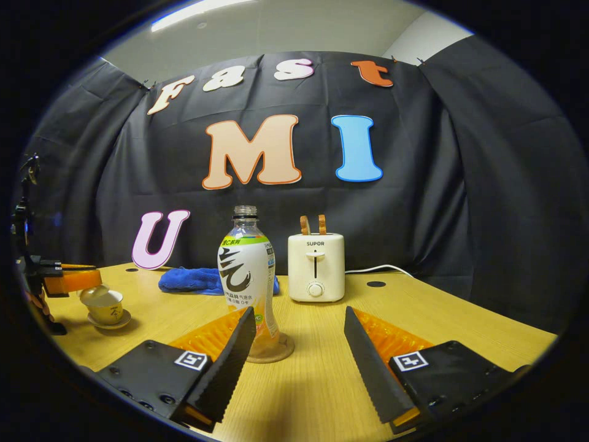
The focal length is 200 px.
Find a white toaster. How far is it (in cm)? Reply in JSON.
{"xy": [317, 258], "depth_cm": 39.5}
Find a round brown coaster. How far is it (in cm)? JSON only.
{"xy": [276, 353], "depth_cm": 20.1}
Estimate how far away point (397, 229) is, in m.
0.622
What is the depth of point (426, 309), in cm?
30.0
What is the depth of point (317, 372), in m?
0.167
